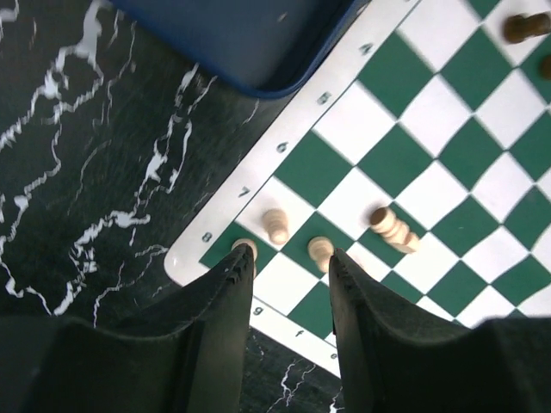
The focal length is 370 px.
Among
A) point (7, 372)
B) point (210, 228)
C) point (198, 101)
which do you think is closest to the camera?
point (7, 372)

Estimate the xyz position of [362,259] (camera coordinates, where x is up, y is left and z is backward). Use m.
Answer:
(-0.037, -0.060, -0.255)

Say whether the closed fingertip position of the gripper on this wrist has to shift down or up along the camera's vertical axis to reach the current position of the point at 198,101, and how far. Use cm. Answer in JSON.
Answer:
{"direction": "up", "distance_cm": 7.8}

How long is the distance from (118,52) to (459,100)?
19.9cm

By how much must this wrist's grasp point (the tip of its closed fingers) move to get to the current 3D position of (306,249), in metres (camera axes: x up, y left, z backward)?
(-0.010, -0.015, -0.099)

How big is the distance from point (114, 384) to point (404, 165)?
0.723ft

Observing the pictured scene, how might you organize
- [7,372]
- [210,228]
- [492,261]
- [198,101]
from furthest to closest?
[492,261] → [210,228] → [198,101] → [7,372]

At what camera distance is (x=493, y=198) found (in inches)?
9.78

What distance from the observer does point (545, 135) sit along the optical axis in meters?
0.237

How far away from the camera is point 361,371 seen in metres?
0.075

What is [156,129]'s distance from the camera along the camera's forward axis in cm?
21.5

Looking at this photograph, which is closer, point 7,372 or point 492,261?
point 7,372

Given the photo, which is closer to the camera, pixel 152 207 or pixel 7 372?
pixel 7 372

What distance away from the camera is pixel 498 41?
0.704ft

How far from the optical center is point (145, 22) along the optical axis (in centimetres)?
19.3

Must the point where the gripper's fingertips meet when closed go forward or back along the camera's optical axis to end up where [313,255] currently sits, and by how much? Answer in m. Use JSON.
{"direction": "forward", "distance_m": 0.093}

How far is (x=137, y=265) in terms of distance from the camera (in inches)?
9.52

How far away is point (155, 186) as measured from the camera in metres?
0.226

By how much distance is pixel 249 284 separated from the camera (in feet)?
0.443

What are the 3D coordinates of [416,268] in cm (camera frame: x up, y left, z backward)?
(-4.5, -10.1, -26.2)

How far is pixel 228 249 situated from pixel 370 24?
0.521 feet

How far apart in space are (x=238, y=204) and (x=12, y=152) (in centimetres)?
12.8

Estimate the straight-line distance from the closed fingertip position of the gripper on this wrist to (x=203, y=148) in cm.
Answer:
10.2

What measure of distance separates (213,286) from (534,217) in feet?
0.846

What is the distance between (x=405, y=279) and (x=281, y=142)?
0.135 meters

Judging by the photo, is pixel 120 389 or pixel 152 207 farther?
pixel 152 207

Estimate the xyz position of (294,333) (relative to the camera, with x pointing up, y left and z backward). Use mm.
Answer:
(-93, -14, -270)
